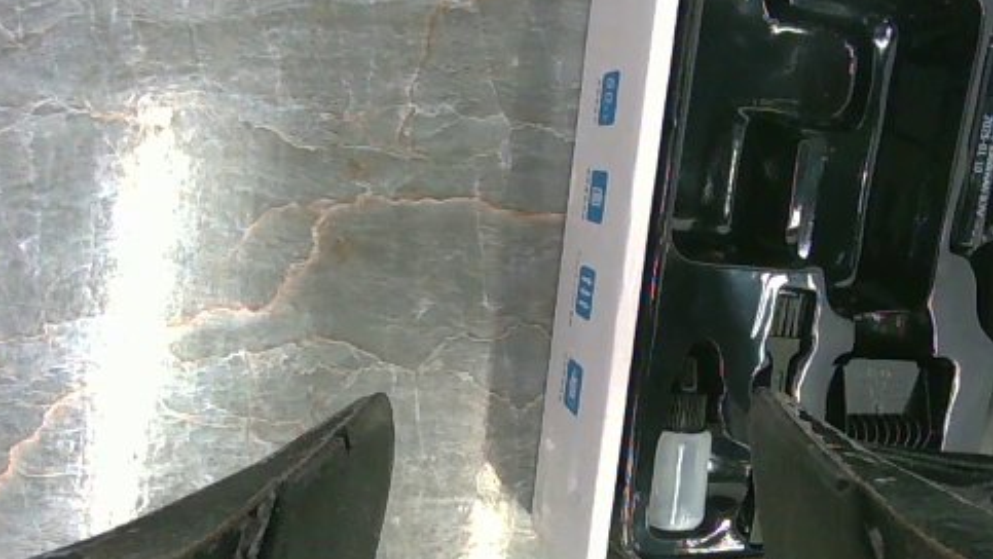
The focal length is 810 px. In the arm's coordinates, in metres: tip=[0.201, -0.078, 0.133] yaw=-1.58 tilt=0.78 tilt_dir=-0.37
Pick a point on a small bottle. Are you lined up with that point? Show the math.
Small bottle: pixel (679, 486)
Spot straight below the gripper: (448, 312)
Gap right in the image: about 0.060 m
Gap up in the image: about -0.049 m
Image right, in the arm's axes = (cos(yaw), sin(yaw)) = (cos(-1.58), sin(-1.58)) = (-0.009, -1.000)
Image up, in the arm's axes = (-sin(yaw), cos(yaw)) = (1.000, -0.009)
Move = gap right * image right + gap up * image up = 0.060 * (-0.009, -1.000) + (-0.049) * (1.000, -0.009) = (-0.050, -0.060) m
Target = tip + move = (0.201, -0.078) + (-0.050, -0.060) = (0.151, -0.138) m
Distance to move = sqrt((-0.050)^2 + (-0.060)^2) = 0.078 m
Lined up (within 0.02 m)? 0.078 >= 0.02, so no
